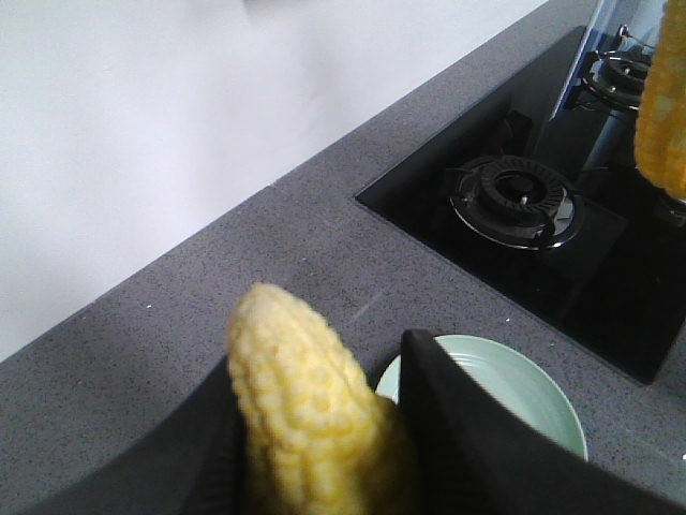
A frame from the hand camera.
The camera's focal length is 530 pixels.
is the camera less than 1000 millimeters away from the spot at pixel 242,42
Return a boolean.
True
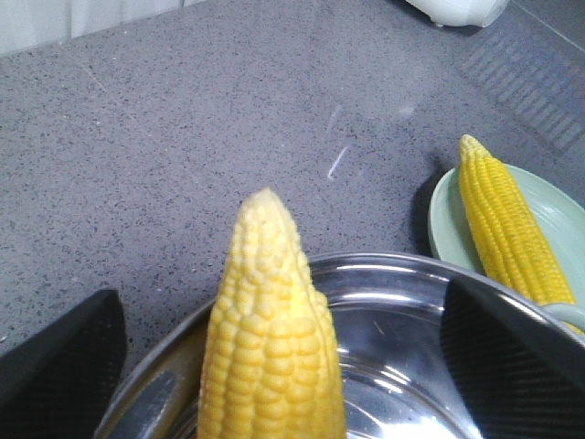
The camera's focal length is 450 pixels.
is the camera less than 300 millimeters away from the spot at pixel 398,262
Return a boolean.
True
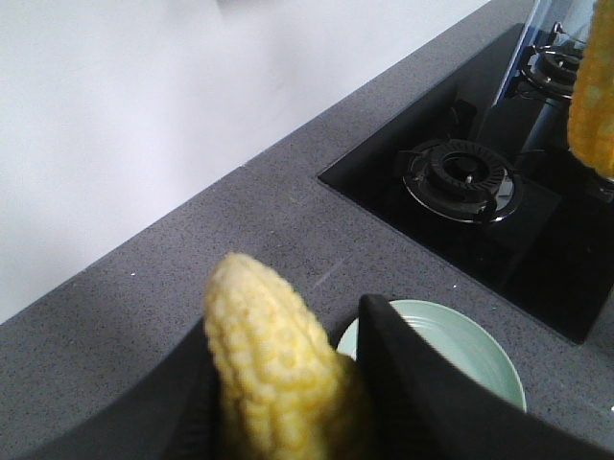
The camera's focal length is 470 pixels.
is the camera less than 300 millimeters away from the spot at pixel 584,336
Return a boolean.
False
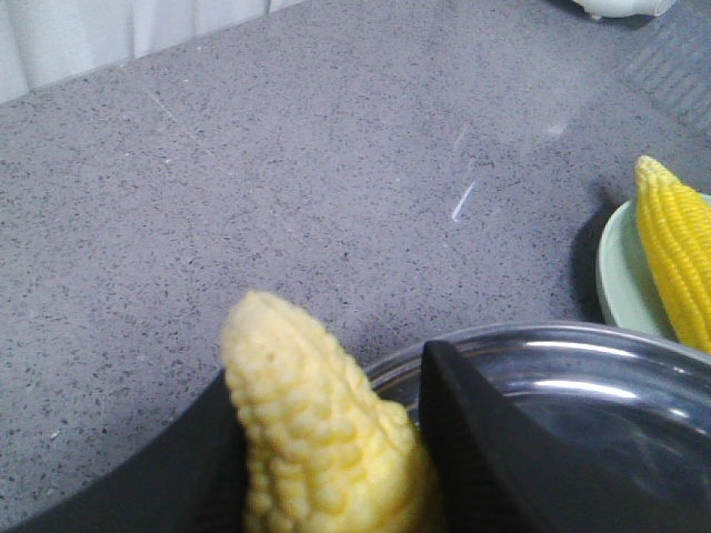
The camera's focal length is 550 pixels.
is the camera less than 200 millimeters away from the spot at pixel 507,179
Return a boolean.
False
